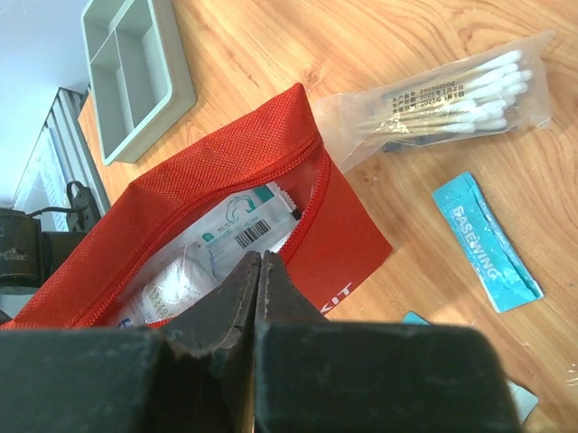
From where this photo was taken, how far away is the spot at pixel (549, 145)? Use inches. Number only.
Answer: 8.0
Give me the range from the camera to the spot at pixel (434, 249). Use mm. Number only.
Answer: 235
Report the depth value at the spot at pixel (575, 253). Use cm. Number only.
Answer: 19.3
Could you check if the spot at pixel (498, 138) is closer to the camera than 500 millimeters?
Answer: yes
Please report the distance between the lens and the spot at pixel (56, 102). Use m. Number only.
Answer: 0.624
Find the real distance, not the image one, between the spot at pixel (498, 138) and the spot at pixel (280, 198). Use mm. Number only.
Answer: 132
